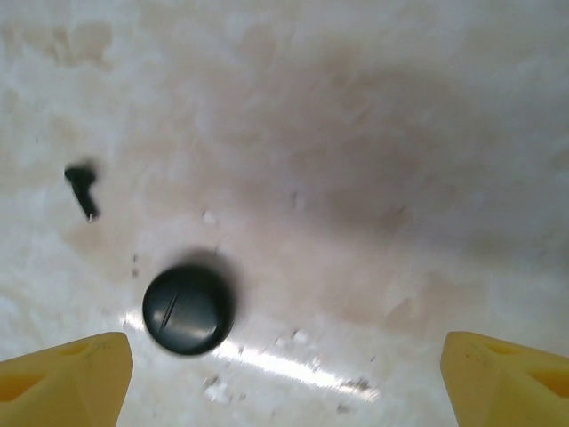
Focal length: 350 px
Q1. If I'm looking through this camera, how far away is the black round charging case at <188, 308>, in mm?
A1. The depth is 180 mm.

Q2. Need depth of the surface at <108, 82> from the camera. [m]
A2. Roughly 0.204 m.

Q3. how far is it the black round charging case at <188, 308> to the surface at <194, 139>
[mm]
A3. The distance is about 92 mm.

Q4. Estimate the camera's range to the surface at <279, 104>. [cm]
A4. Roughly 18.8 cm from the viewpoint.

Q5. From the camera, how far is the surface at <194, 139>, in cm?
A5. 19.6 cm or so.

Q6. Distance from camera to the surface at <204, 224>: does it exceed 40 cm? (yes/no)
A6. No.

